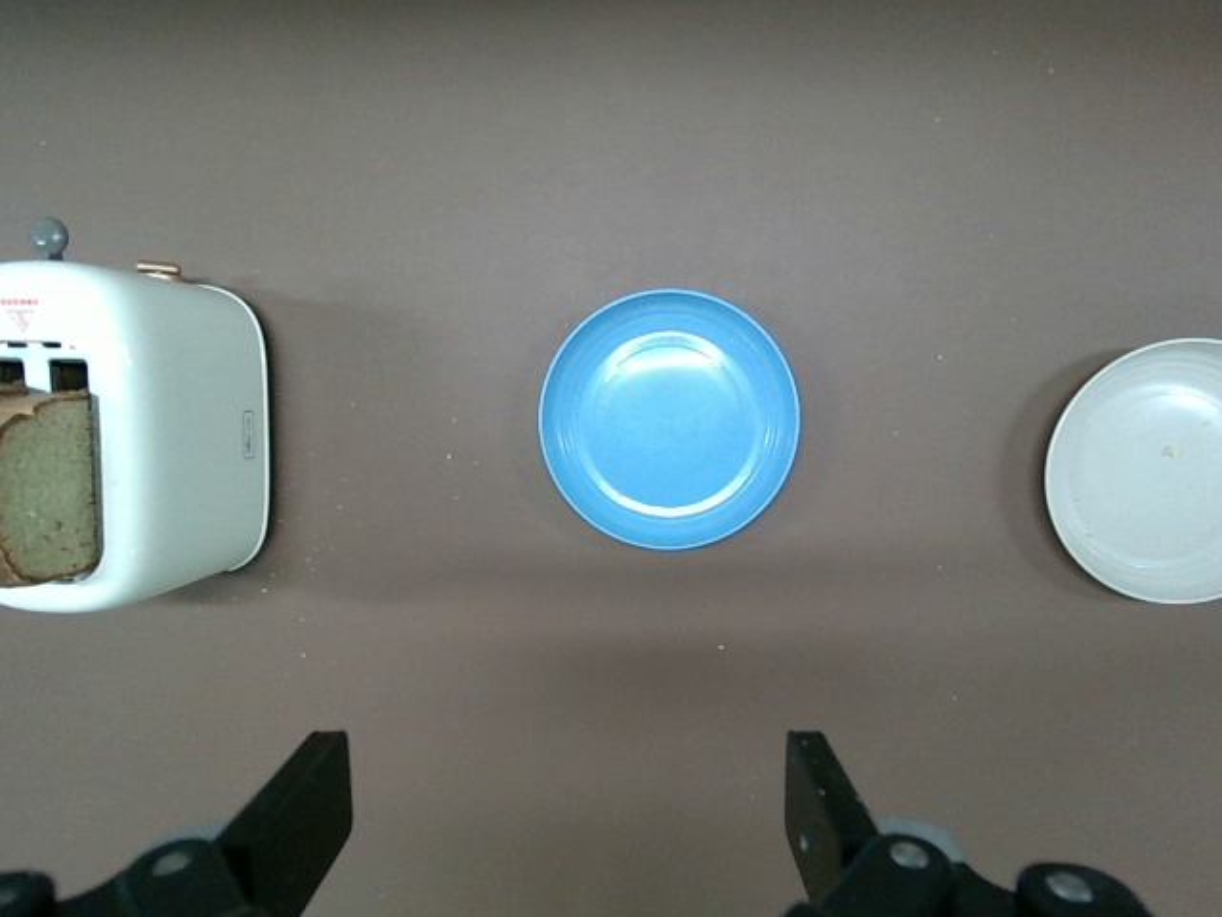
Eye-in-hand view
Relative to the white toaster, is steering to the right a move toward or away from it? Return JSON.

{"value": "away from"}

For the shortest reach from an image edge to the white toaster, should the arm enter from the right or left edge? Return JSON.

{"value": "left"}

